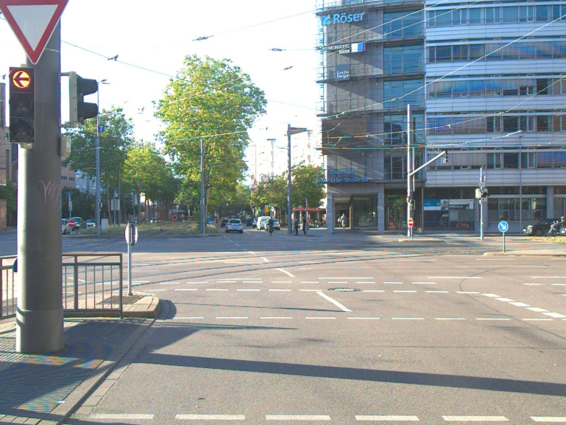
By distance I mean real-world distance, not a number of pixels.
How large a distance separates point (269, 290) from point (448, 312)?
14.6ft

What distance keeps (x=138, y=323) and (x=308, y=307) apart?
3.15 metres

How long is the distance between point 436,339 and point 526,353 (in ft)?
3.69

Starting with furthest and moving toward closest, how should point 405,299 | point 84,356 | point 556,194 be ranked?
point 556,194 > point 405,299 > point 84,356

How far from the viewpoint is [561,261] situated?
73.9 ft

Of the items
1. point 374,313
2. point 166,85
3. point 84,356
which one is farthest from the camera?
point 166,85

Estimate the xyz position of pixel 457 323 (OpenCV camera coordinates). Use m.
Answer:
(2.65, 1.61, 9.73)

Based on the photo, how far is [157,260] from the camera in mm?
25074

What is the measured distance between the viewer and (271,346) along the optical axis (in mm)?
7822

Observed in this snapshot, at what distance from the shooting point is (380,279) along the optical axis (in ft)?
53.8

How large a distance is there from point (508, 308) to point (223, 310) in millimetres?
5154

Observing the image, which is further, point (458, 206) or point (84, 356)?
point (458, 206)

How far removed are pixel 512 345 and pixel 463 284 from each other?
7.56 metres

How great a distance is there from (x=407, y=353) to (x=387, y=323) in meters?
2.20

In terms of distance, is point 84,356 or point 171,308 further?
point 171,308

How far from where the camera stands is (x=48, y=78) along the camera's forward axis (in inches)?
287

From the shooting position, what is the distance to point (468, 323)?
31.8 feet

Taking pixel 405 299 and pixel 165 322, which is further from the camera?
pixel 405 299

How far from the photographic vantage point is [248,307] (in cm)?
1121

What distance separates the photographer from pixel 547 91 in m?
60.3

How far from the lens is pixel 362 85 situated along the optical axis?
64.0 meters

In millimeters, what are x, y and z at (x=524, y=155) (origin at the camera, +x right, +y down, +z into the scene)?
(23583, -5309, 62792)

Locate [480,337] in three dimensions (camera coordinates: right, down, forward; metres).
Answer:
(2.63, 1.59, 8.54)
